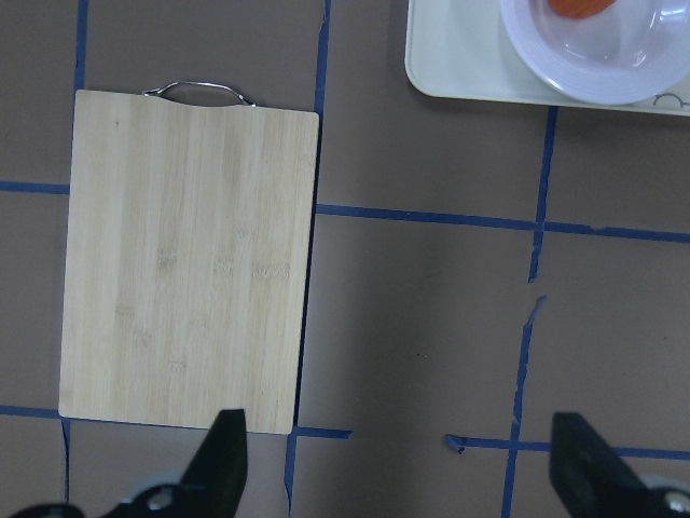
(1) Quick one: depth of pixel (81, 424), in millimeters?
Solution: That's 530 mm.
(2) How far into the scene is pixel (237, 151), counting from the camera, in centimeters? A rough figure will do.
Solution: Around 50 cm.
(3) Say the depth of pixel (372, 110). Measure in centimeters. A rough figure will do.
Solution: Roughly 51 cm from the viewpoint.
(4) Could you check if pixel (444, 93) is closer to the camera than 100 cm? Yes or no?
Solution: Yes
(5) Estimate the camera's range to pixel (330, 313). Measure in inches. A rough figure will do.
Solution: Depth: 21 in.
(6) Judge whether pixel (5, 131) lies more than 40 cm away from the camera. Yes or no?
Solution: Yes
